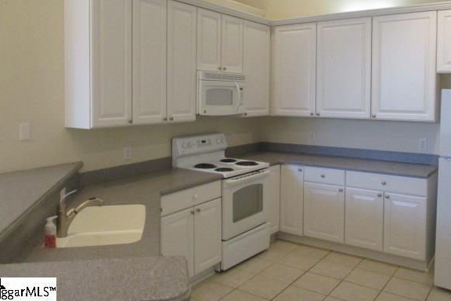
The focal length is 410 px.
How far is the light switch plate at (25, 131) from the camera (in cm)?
265.8
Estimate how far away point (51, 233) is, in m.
1.837
